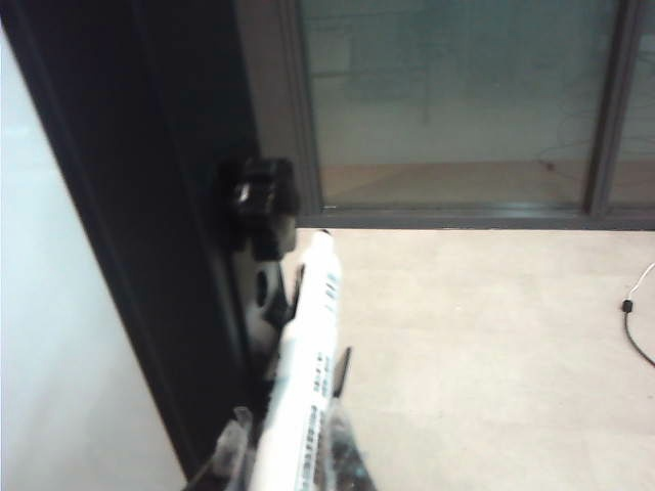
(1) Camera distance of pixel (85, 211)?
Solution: Pixel (85, 211) sits about 0.092 m away.
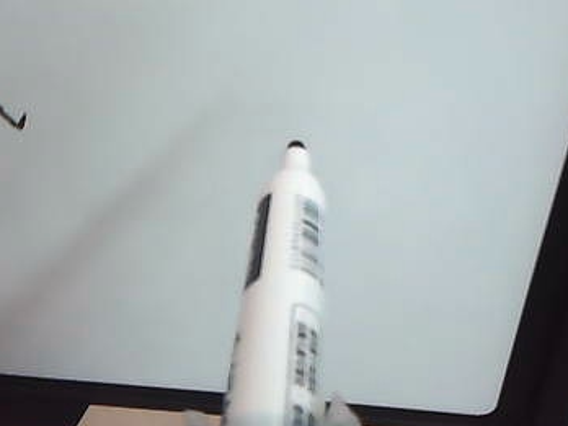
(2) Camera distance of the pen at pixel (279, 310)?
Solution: The pen at pixel (279, 310) sits about 0.115 m away.
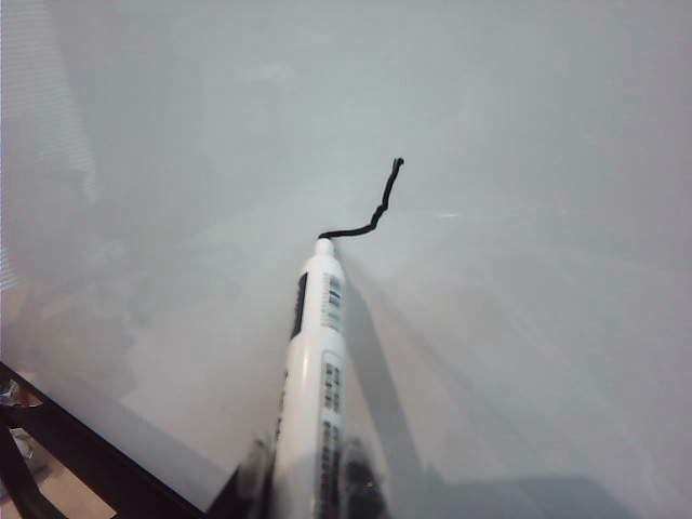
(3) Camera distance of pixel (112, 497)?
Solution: Pixel (112, 497) sits about 0.433 m away.
